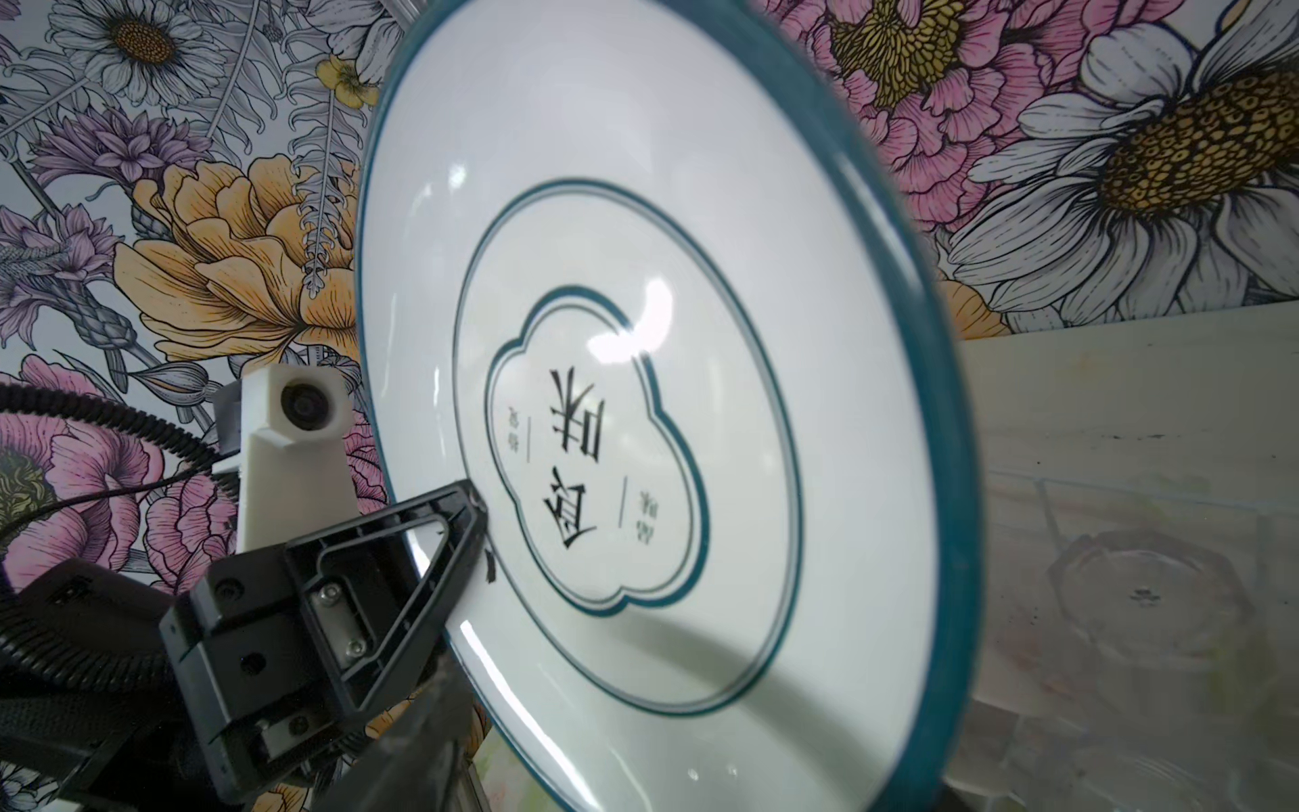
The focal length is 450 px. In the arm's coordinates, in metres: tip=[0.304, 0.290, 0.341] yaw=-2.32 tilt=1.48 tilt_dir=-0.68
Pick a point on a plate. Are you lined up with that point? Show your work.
Plate: pixel (668, 421)
Spot straight below the gripper: (689, 731)
Error right in the image ≈ 0.035 m (measured parallel to the ground, though from here the point appears left of the landing spot)
Error up in the image ≈ 0.024 m
Image right, in the arm's axes = (cos(yaw), sin(yaw)) = (cos(-2.32), sin(-2.32)) = (-0.681, -0.732)
Image up, in the arm's axes = (-sin(yaw), cos(yaw)) = (0.732, -0.681)
Move = error right * image right + error up * image up = 0.035 * (-0.681, -0.732) + 0.024 * (0.732, -0.681) = (-0.006, -0.042) m
New position = tip + move = (0.304, 0.290) + (-0.006, -0.042) = (0.298, 0.248) m
Distance to move = sqrt((-0.006)^2 + (-0.042)^2) = 0.042 m
Lined up (within 0.02 m)? 0.042 >= 0.02, so no
